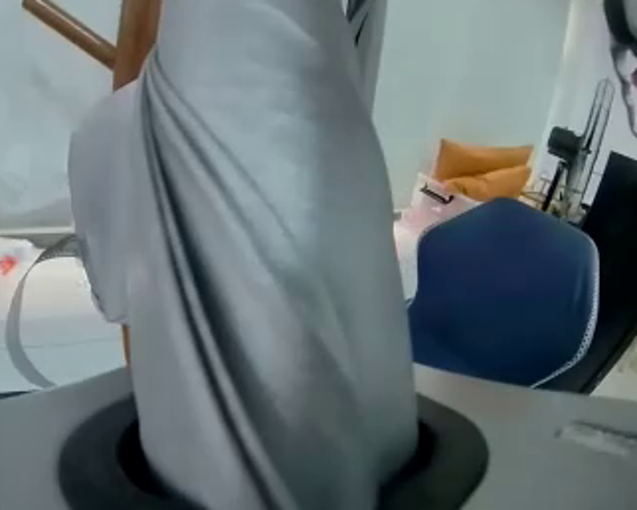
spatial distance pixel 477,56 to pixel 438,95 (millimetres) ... 364
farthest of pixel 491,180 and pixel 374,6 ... pixel 491,180
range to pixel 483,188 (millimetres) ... 1194
